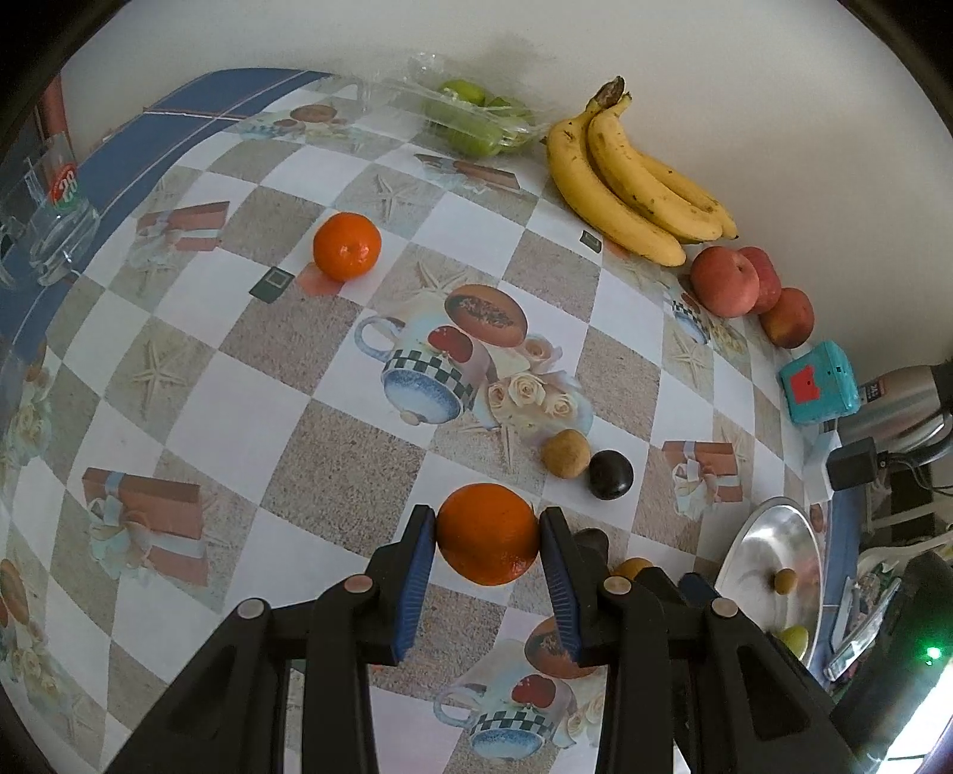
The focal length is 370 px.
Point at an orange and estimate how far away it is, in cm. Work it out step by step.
Position in the image: (488, 530)
Opposite edges: (443, 502), (531, 564)
Span in the image = √((531 − 443)² + (564 − 502)²) = 108 px
Actual span ≈ 3.5 cm
Distance = focal length × actual span / span in the image = 370 × 3.5 / 108 = 12.0 cm
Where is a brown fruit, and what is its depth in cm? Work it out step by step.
Position in the image: (567, 455)
Opposite edges: (546, 467), (587, 442)
Span in the image = √((587 − 546)² + (467 − 442)²) = 48 px
Actual span ≈ 2.6 cm
Distance = focal length × actual span / span in the image = 370 × 2.6 / 48 = 20.0 cm
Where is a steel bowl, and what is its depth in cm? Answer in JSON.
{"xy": [775, 539], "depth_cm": 24.5}
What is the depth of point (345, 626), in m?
0.06
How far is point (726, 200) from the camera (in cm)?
30.9
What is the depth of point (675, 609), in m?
0.07
